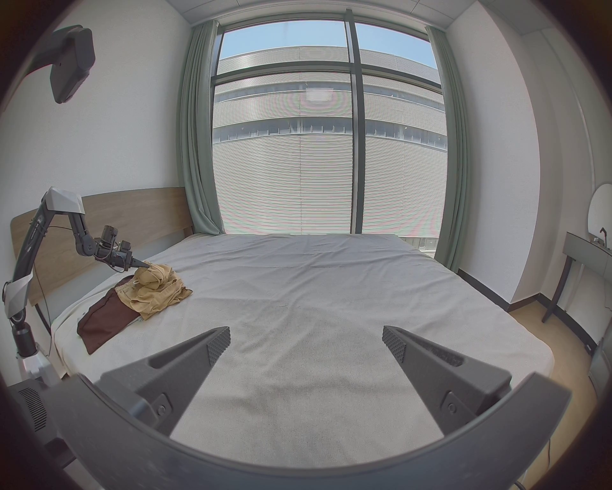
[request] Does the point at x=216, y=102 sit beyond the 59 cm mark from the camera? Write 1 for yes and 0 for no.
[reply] 1
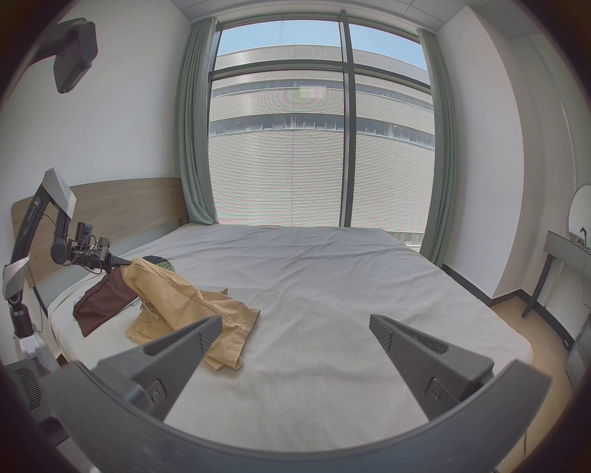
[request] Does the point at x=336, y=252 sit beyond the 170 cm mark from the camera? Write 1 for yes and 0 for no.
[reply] 0
